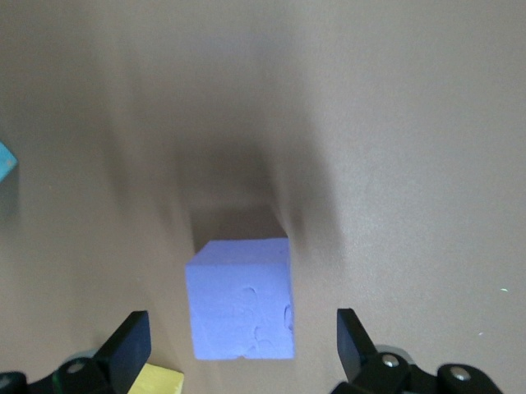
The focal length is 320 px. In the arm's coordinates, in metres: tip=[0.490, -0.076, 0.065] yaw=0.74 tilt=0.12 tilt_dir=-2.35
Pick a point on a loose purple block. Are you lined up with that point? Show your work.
Loose purple block: at (242, 309)
Where the gripper would land: (246, 306)
Error right in the image ≈ -0.003 m
Error up in the image ≈ -0.002 m
Image right, in the arm's axes = (cos(yaw), sin(yaw)) = (cos(0.74), sin(0.74)) = (0.738, 0.674)
Image up, in the arm's axes = (-sin(yaw), cos(yaw)) = (-0.674, 0.738)
Move = error right × image right + error up × image up = -0.003 × (0.738, 0.674) + (-0.002) × (-0.674, 0.738) = (-0.001, -0.003) m
Goal = tip + move = (0.490, -0.076) + (-0.001, -0.003) = (0.489, -0.079) m
Length of the move = √((-0.001)² + (-0.003)²) = 0.003 m
Lined up (within 0.02 m)? 0.003 < 0.02, so yes
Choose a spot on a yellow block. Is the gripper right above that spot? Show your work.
Yellow block: at (157, 382)
Where the gripper would land: (246, 306)
Error right in the image ≈ -0.075 m
Error up in the image ≈ -0.081 m
Image right, in the arm's axes = (cos(yaw), sin(yaw)) = (cos(0.74), sin(0.74)) = (0.738, 0.674)
Image up, in the arm's axes = (-sin(yaw), cos(yaw)) = (-0.674, 0.738)
Move = error right × image right + error up × image up = -0.075 × (0.738, 0.674) + (-0.081) × (-0.674, 0.738) = (-0.001, -0.110) m
Goal = tip + move = (0.490, -0.076) + (-0.001, -0.110) = (0.489, -0.186) m
Length of the move = √((-0.001)² + (-0.110)²) = 0.110 m
Lined up (within 0.02 m)? 0.110 ≥ 0.02, so no
